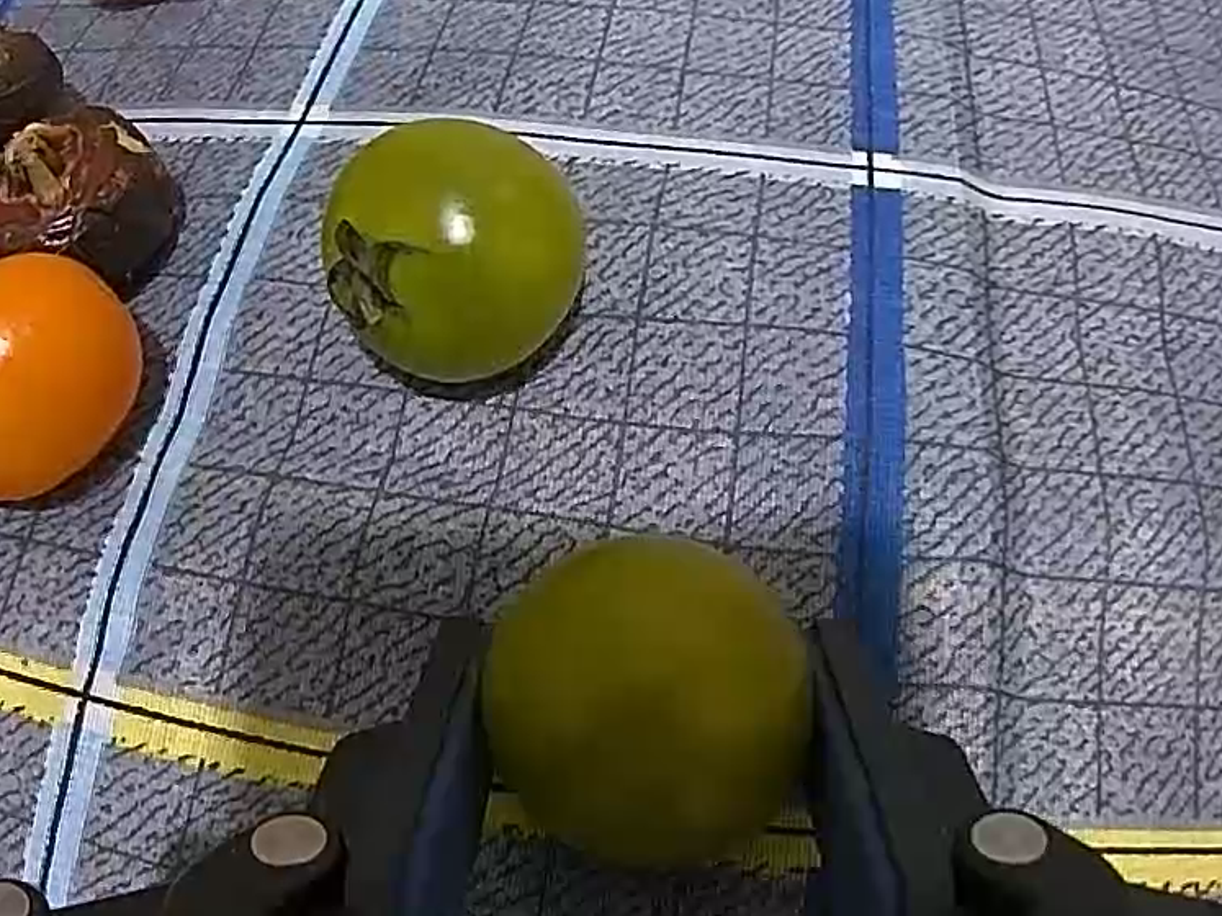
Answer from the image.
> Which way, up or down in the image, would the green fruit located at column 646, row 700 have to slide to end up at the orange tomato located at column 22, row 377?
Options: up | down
up
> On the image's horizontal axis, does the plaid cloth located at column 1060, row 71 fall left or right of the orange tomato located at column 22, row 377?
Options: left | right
right
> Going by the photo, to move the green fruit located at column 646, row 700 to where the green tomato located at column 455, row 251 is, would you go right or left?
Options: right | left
left
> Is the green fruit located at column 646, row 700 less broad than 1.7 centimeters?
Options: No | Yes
No
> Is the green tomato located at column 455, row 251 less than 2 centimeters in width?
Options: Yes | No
No
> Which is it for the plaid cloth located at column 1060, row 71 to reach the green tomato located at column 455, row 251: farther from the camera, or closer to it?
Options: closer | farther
closer
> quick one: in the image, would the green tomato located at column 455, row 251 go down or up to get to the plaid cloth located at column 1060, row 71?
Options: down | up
up
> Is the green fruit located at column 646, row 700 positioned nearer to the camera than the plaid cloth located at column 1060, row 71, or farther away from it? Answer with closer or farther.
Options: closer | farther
closer
